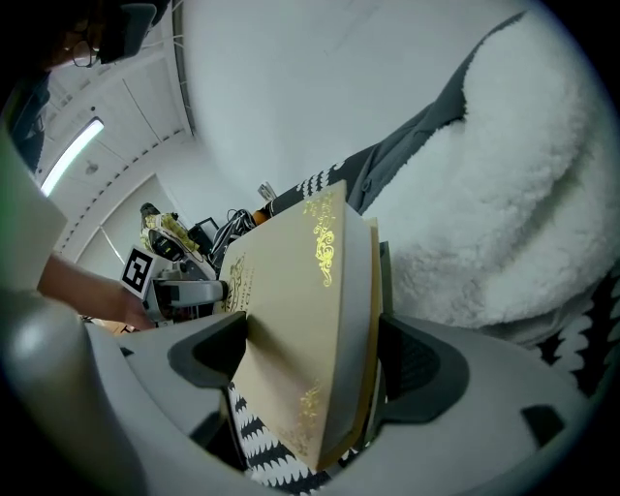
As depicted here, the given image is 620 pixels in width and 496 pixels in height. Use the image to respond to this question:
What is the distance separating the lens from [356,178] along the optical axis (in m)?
0.343

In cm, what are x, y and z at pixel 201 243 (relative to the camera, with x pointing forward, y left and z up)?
(215.4, 185.9, 8.0)

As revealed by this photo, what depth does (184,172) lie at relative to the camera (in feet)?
6.865

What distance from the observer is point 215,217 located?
8.071 feet

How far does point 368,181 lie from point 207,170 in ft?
10.449

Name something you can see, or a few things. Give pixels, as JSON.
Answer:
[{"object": "white fluffy blanket", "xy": [504, 194]}]

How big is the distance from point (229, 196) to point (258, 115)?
193.6 cm

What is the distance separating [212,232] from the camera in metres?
2.259

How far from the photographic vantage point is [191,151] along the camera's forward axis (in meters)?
2.049

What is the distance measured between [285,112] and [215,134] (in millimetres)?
1368

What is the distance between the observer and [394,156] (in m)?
0.210

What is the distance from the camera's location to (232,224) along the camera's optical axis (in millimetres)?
1004

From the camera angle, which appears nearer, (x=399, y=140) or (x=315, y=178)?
(x=399, y=140)

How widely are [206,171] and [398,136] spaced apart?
323.1 centimetres

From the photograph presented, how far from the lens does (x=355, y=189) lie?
1.080ft

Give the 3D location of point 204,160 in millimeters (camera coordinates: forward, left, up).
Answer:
(2201, 2047, 1689)
